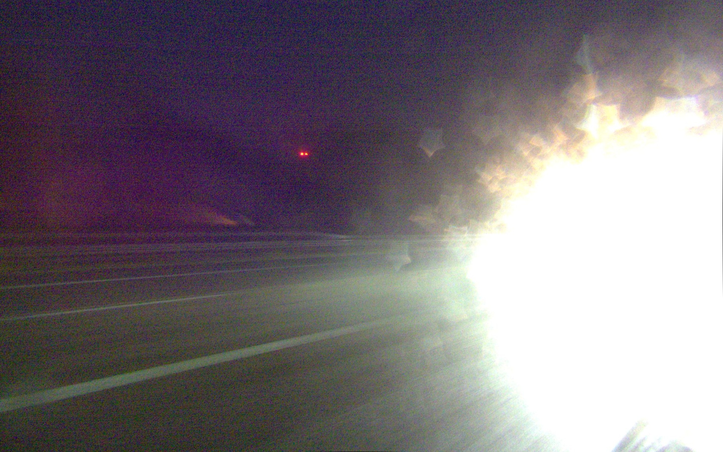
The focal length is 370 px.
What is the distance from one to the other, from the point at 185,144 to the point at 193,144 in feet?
6.98

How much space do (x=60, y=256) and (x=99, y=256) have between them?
3.42ft

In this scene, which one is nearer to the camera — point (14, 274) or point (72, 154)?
point (14, 274)

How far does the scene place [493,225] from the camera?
38.3 m

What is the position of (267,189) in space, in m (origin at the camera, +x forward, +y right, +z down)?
(22.56, -5.38, -1.87)

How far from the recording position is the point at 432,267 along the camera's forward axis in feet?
42.7

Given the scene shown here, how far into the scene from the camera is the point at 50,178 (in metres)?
17.2

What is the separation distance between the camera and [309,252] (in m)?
18.2

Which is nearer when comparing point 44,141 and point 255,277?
point 255,277

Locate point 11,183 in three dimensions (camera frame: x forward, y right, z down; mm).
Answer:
(18937, -17487, -1860)

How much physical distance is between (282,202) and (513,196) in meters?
29.5

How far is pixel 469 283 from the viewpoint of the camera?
9.62m

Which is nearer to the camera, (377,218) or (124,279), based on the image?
(124,279)

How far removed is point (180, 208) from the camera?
20095mm

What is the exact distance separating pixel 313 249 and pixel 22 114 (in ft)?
51.2

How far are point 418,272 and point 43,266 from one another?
11788mm

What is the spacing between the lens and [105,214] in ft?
67.8

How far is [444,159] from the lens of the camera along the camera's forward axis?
110ft

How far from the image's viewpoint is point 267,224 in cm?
2261

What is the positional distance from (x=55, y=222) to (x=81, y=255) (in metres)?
5.86

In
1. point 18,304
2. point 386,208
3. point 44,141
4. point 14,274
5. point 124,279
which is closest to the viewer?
point 18,304

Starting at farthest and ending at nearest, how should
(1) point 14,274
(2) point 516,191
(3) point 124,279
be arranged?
1. (2) point 516,191
2. (1) point 14,274
3. (3) point 124,279

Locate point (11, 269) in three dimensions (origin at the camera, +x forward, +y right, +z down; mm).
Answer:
(11128, -10280, 1385)
